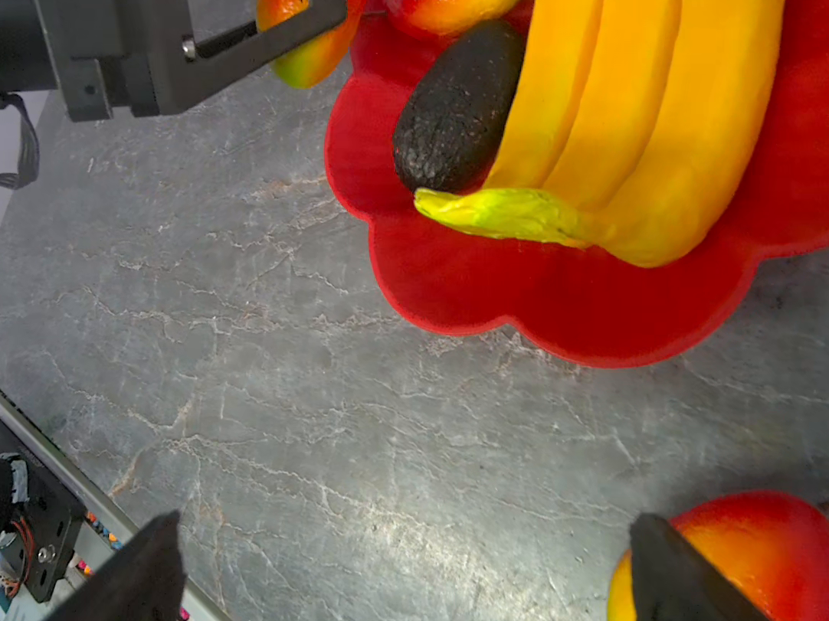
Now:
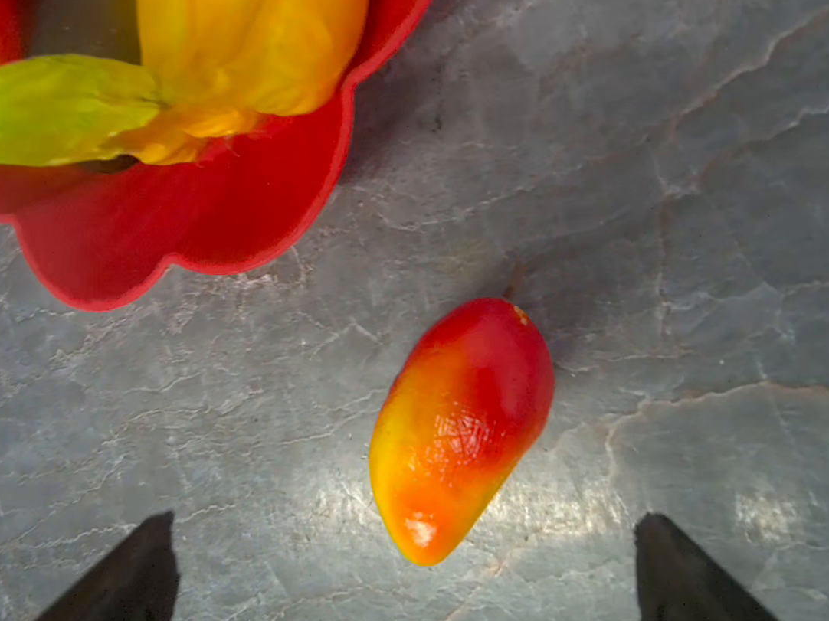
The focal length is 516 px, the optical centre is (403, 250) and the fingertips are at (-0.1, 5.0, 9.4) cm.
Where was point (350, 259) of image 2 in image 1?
[634, 378]
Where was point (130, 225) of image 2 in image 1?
[443, 260]
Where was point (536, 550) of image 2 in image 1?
out of view
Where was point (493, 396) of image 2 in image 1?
[796, 605]
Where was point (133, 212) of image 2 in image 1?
[450, 248]
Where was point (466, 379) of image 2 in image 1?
[777, 574]
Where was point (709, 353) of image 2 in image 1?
out of view
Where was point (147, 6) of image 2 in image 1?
[524, 98]
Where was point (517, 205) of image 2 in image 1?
out of view
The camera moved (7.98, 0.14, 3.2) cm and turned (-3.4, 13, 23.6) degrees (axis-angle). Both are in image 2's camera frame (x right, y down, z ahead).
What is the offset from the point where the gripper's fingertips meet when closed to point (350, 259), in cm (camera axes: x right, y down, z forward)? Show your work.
Same point in image 1: (634, 378)
Lens distortion: small
Without the rotation = (634, 378) rotated by (3.4, -13, -23.6) degrees = (529, 267)
Shift in x = 529 - 350 = 179 px
Pixels from centre = 529 - 403 = 126 px
Depth = (focal length * move right - pixels from centre * move ahead) / shift = (516 * 7.98 - 126 * 3.2) / 179 = (4117.68 - 403.2) / 179 = 3714.48 / 179 = 20.8 cm
Right of the camera = (x - centre x) * depth / focal length = (350 - 403) * 20.8 / 516 = -2.1 cm
Down from the camera = (y - centre y) * depth / focal length = (259 - 250) * 20.8 / 516 = 0.4 cm
Offset = (right, down, depth) - fingertips = (-2.1, 0.4, 20.8) - (-0.1, 5.0, 9.4) = (-2.0, -4.6, 11.4) cm
Would the fingertips close on that exact spot? no
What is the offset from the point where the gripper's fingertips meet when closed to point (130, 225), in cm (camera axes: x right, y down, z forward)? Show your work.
Same point in image 1: (443, 260)
Lens distortion: small
Without the rotation = (443, 260) rotated by (3.4, -13, -23.6) degrees = (323, 237)
Shift in x = 323 - 130 = 193 px
Pixels from centre = 323 - 403 = -80 px
Depth = (focal length * move right - pixels from centre * move ahead) / shift = (516 * 7.98 - (-80) * 3.2) / 193 = (4117.68 - (-256)) / 193 = 4373.68 / 193 = 22.7 cm
Right of the camera = (x - centre x) * depth / focal length = (130 - 403) * 22.7 / 516 = -12.0 cm
Down from the camera = (y - centre y) * depth / focal length = (225 - 250) * 22.7 / 516 = -1.1 cm
Offset = (right, down, depth) - fingertips = (-12.0, -1.1, 22.7) - (-0.1, 5.0, 9.4) = (-11.9, -6.1, 13.3) cm
Would the fingertips close on that exact spot? no
